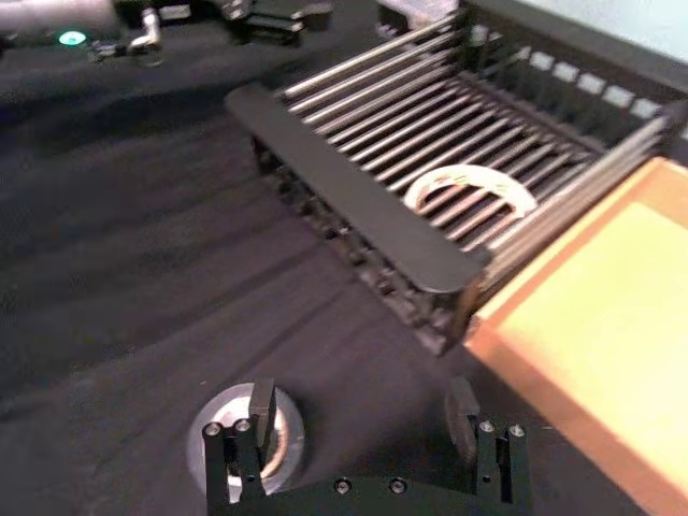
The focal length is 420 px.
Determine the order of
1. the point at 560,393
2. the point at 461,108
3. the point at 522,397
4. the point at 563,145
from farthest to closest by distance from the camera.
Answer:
the point at 461,108, the point at 563,145, the point at 522,397, the point at 560,393

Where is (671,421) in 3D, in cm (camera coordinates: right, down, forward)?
(17.9, 8.7, 23.1)

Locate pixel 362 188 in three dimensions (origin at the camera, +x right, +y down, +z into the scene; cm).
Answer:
(0.9, -4.2, 23.5)

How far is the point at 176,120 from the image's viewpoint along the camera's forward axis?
1.415ft

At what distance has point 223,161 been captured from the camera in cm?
38.8

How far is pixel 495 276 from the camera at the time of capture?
23.6 centimetres

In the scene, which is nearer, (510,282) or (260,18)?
(510,282)

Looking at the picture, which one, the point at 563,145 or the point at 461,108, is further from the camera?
the point at 461,108

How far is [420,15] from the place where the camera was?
450 millimetres

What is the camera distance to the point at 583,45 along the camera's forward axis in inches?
12.26

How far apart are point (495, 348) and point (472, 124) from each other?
0.734ft

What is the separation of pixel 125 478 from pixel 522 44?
422 millimetres

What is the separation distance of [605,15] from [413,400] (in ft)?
1.282

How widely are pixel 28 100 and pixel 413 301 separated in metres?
0.495

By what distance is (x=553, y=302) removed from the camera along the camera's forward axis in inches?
11.01

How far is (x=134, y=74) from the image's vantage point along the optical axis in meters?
0.492

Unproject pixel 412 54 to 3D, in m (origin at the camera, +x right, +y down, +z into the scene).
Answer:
(0.058, -0.187, 0.373)

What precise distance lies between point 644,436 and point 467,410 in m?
0.137

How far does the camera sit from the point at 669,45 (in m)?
0.355

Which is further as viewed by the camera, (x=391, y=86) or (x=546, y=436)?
(x=391, y=86)

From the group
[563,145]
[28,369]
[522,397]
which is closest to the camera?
[522,397]

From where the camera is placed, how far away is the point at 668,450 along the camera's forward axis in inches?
8.78

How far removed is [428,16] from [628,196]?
11.04 inches
